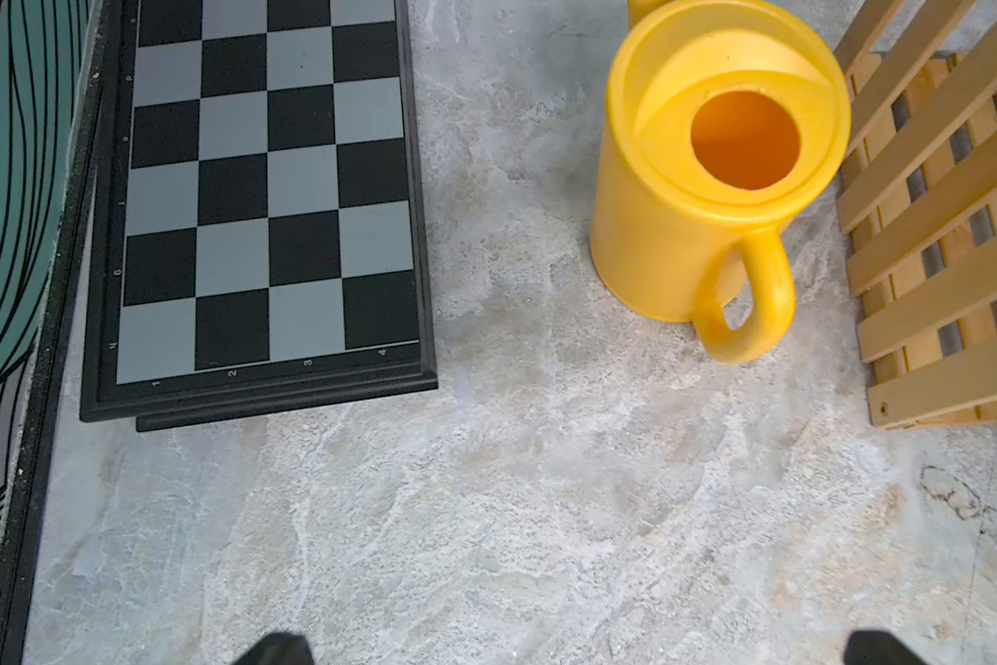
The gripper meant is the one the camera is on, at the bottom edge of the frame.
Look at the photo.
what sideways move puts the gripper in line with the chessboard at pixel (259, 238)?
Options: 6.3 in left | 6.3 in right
6.3 in left
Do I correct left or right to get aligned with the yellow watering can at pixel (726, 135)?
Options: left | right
right
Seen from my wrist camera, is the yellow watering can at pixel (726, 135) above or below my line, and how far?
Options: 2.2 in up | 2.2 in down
2.2 in up
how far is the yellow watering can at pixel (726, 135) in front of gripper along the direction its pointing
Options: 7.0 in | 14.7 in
7.0 in
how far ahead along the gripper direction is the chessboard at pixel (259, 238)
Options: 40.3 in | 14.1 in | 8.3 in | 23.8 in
8.3 in
